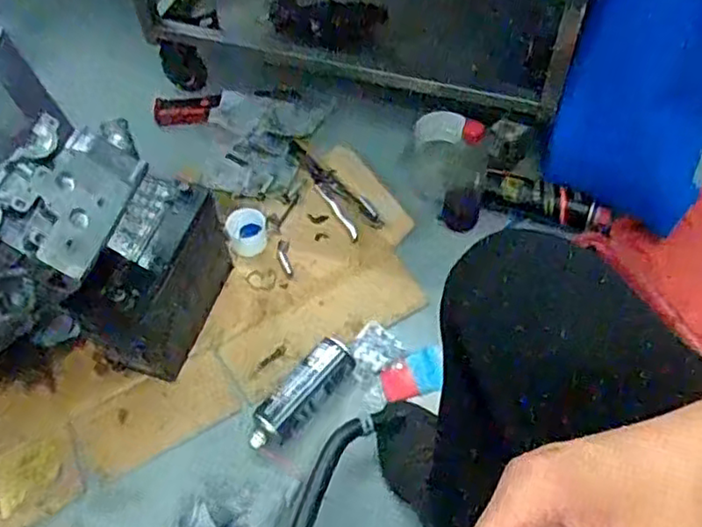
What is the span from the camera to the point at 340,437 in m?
0.87

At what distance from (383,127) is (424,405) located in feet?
1.71

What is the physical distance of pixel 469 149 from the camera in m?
1.13

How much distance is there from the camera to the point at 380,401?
940 millimetres

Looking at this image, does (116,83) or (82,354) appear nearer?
(82,354)

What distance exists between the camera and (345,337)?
40.67 inches

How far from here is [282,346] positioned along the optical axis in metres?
1.02

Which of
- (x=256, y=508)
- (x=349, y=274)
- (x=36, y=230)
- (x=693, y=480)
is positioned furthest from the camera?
(x=349, y=274)

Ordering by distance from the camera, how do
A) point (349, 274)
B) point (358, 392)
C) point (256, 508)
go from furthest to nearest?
1. point (349, 274)
2. point (358, 392)
3. point (256, 508)

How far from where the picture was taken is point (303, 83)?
124.7cm

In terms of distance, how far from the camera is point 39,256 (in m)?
0.70

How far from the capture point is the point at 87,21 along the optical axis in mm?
1720

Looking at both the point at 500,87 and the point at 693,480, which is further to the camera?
the point at 500,87

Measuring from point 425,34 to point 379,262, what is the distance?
1.331ft

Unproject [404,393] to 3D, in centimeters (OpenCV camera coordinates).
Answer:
(7.8, 19.2, 96.4)

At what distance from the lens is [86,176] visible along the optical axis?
29.84 inches

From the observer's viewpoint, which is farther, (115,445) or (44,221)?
(115,445)

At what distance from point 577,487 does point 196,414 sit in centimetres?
75.8

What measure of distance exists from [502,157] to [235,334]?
1.759 ft

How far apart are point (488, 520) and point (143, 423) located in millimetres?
774

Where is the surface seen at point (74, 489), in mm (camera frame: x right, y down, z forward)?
(-388, 316, 915)

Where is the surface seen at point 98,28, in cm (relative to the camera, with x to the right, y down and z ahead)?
(-66.6, -62.0, 172.6)

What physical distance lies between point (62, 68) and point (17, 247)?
1288mm
